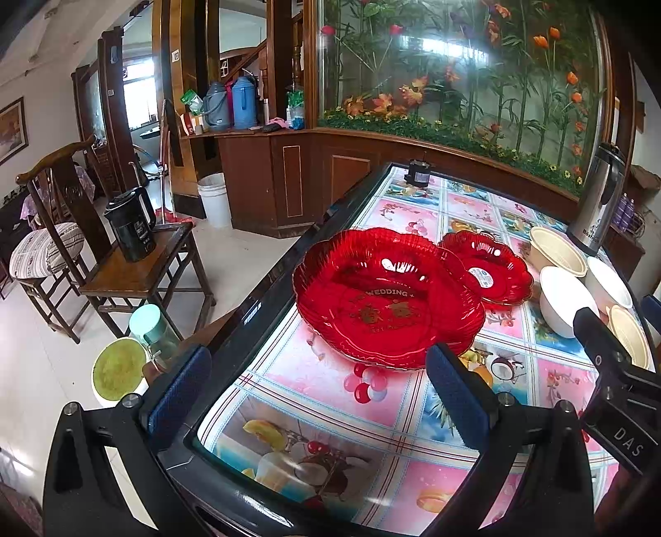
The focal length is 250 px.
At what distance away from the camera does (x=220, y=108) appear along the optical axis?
134.5 cm

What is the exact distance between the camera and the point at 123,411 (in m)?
0.05

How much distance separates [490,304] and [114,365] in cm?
93.7

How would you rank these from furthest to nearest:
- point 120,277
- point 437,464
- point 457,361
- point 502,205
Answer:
1. point 120,277
2. point 502,205
3. point 437,464
4. point 457,361

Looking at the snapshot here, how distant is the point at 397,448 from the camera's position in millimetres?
159

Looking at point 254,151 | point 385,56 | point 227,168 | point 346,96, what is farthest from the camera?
point 227,168

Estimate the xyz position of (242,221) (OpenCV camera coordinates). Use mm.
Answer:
(-544, -360, 1775)

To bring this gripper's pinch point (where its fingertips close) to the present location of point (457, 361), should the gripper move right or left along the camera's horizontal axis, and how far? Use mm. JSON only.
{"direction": "right", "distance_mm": 56}

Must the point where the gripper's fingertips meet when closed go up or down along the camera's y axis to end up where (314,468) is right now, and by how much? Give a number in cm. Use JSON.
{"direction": "down", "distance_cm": 11.2}

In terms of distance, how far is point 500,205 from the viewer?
52.7 centimetres

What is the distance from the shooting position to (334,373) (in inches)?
8.68

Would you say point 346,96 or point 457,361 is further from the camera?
point 346,96

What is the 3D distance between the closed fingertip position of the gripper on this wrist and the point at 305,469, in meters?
0.11

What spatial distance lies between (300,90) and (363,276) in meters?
1.35

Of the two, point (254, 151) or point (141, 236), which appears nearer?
point (141, 236)

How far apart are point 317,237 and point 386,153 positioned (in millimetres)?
1104

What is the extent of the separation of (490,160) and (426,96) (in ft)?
1.56

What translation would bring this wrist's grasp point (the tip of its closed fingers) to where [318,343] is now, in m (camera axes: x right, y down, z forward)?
(0.001, 0.038, 0.116)

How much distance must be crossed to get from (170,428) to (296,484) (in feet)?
0.44

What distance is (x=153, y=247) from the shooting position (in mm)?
843

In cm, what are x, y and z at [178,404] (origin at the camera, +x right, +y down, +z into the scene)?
(-4.9, 4.7, 7.1)

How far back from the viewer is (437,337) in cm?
24.7

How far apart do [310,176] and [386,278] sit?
1.35 meters

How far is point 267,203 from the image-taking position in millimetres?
1587

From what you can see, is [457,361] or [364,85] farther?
[364,85]

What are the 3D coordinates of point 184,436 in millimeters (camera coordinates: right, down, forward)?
(-111, 138, 158)

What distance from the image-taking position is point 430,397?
0.641 ft
